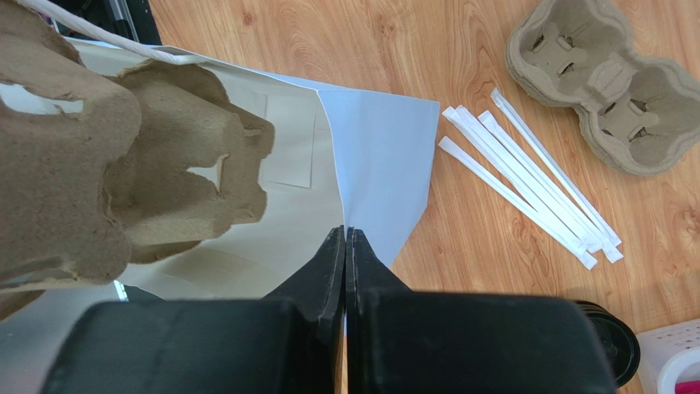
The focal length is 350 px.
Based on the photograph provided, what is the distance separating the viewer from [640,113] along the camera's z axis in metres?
0.389

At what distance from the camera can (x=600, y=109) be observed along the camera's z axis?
38.9 centimetres

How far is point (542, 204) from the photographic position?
16.70 inches

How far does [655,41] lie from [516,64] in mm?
190

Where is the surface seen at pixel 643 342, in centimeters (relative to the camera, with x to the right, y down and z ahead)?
(34.1, 16.8, 40.0)

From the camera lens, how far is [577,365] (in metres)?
0.030

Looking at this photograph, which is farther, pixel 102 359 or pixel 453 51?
pixel 453 51

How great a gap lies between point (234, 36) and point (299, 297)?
1.450 feet

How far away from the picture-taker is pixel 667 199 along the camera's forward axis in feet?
1.363

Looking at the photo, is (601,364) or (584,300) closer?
(601,364)

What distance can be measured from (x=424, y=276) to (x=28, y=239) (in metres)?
0.414

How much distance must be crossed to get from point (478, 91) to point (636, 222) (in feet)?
0.812

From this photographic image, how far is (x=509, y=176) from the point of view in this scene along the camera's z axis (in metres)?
0.425

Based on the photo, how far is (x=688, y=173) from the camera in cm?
41.1

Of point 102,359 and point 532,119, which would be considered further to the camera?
point 532,119

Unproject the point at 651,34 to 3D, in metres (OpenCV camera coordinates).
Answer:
(0.351, -0.184, 0.401)

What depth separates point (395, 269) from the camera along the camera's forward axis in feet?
1.471

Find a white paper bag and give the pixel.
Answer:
[378, 156]
